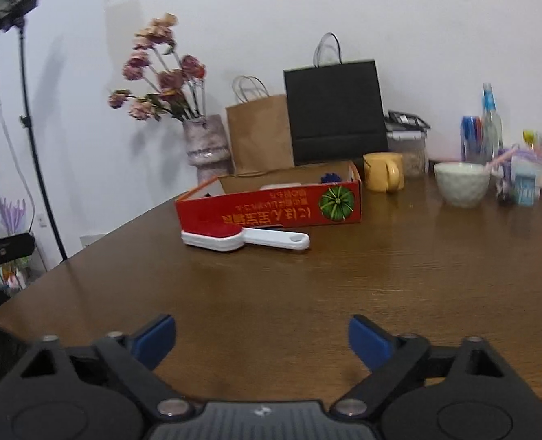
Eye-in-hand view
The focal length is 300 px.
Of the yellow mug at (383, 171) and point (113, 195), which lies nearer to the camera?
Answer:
The yellow mug at (383, 171), by the look of it.
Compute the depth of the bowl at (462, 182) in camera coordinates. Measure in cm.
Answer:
46.8 centimeters or so.
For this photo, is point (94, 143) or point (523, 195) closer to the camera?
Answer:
Point (523, 195) is closer.
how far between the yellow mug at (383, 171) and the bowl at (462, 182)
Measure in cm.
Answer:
Approximately 19.9 centimeters.
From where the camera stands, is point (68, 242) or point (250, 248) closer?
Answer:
Going with point (250, 248).
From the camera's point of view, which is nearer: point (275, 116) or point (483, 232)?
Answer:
Point (483, 232) is nearer.
